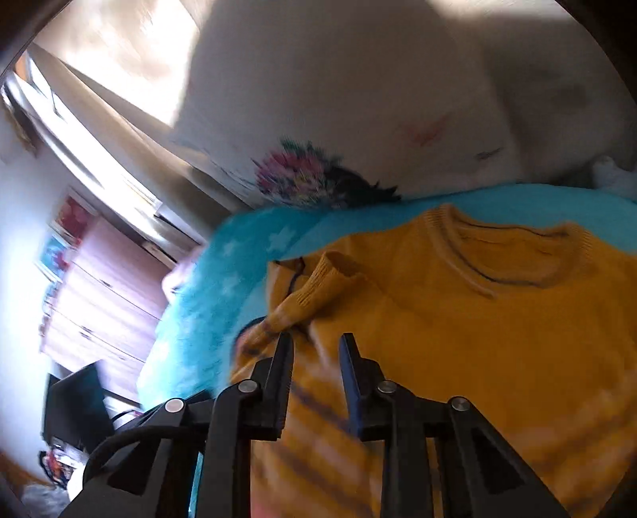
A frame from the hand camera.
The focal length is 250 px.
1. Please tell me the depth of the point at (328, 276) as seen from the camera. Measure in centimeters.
About 17.0 centimeters.
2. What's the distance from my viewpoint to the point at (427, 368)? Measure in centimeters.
About 13.0 centimeters.
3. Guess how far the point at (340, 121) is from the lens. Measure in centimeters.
About 14.8 centimeters.
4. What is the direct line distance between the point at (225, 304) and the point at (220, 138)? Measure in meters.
About 0.250 meters.
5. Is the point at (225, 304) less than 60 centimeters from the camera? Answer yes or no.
Yes.
